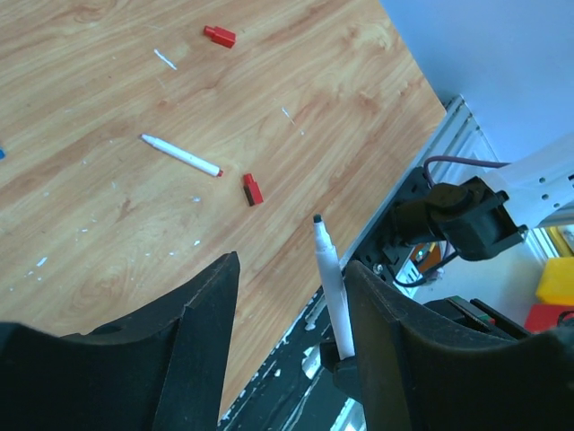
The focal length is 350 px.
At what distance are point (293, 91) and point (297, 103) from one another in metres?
0.016

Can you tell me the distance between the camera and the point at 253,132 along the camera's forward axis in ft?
1.293

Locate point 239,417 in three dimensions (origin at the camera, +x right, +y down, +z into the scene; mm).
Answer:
(-52, 193, 339)

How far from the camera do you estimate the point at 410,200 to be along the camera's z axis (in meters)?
0.473

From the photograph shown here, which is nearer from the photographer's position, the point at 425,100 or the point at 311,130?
the point at 311,130

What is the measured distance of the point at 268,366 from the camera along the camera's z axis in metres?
0.364

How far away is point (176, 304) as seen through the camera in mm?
91

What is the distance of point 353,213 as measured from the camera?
1.507 feet

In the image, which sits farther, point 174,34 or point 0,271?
point 174,34

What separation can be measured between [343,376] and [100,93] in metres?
0.312

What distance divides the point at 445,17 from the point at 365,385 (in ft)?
2.126

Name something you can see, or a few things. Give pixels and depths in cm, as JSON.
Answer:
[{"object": "loose pen", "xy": [180, 155], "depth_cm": 33.9}]

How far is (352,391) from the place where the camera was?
156mm

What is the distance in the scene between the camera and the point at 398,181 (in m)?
0.518

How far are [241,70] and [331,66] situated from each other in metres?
0.141

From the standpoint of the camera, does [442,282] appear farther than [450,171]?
No

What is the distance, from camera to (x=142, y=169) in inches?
12.75

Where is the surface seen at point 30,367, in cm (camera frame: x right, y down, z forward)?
(-2.9, 1.7, 3.8)
